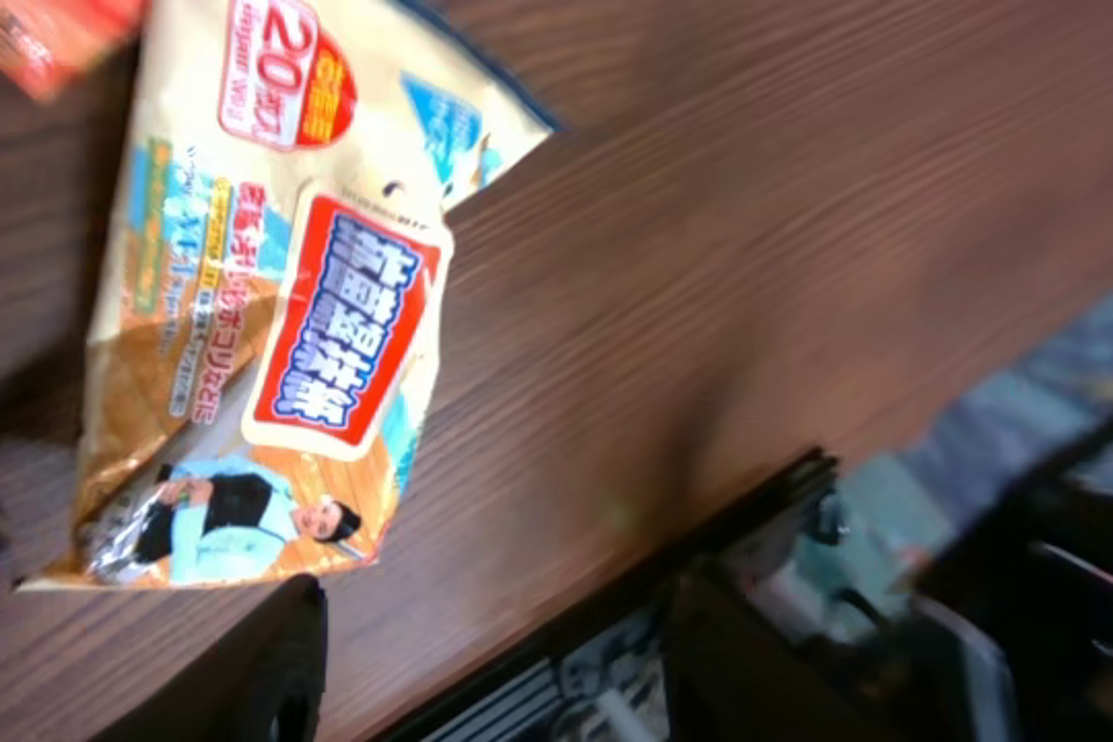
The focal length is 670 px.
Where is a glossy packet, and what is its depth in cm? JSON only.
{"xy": [328, 120], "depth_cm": 19.1}
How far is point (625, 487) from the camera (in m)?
0.399
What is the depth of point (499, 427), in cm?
32.6
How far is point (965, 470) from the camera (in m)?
0.902
